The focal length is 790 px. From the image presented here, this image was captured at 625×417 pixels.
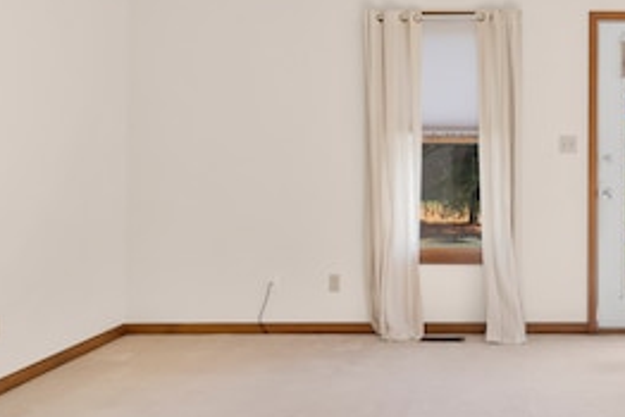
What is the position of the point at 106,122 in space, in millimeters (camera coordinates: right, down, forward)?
(-1302, -573, 5584)

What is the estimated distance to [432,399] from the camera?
4.04 m

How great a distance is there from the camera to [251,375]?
4.70m

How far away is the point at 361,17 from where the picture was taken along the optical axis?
215 inches

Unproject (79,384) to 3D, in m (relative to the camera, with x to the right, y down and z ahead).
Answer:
(-1.20, 0.94, 4.67)

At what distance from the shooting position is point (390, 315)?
5382mm

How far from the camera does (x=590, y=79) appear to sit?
5.13m

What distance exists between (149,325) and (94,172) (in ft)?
3.75

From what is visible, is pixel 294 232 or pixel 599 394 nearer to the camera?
pixel 599 394

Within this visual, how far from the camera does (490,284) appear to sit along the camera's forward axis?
522 centimetres

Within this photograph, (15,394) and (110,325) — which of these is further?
(110,325)

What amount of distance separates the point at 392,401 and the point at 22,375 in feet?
6.71

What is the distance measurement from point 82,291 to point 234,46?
188 cm

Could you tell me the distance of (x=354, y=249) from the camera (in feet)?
18.2

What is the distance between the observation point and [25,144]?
4773 millimetres

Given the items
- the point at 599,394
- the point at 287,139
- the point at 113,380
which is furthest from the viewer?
the point at 287,139

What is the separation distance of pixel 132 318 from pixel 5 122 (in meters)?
1.83

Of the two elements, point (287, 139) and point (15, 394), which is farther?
point (287, 139)

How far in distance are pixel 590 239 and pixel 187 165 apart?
2.84 metres

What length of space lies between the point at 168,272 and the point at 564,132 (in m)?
2.92

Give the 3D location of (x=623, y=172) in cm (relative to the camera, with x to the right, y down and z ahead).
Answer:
(214, -24, 515)

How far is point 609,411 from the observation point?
11.9 feet

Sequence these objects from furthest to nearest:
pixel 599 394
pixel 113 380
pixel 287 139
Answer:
pixel 287 139 > pixel 113 380 > pixel 599 394
